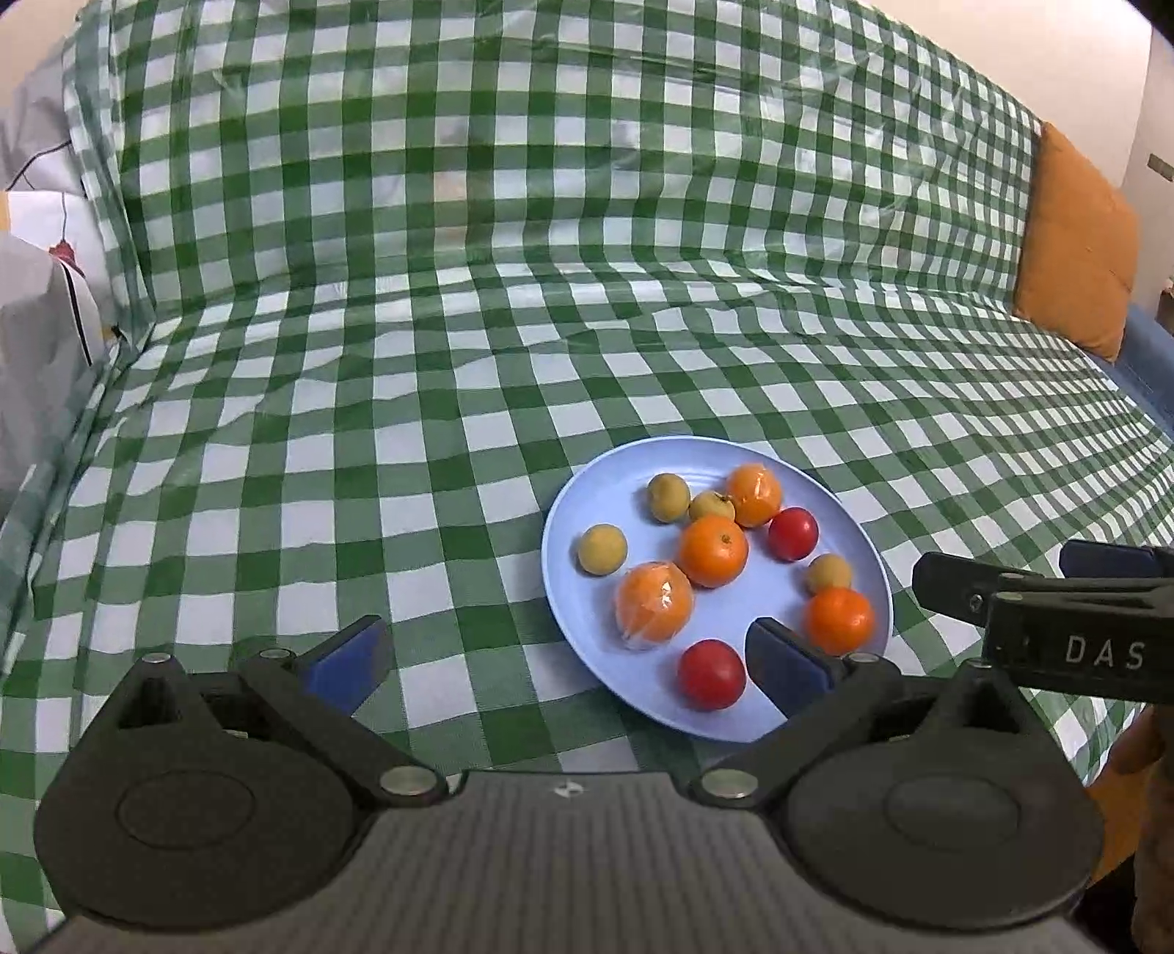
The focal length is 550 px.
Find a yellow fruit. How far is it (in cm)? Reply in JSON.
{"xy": [601, 548], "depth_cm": 28.3}
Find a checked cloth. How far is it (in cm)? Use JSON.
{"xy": [425, 256], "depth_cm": 50.9}
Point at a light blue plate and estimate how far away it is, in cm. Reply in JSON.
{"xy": [605, 492], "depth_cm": 32.3}
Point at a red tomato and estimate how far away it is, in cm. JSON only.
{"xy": [711, 674], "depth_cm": 23.4}
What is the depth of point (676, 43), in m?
0.440
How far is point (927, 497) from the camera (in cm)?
37.7
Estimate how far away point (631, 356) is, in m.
0.445
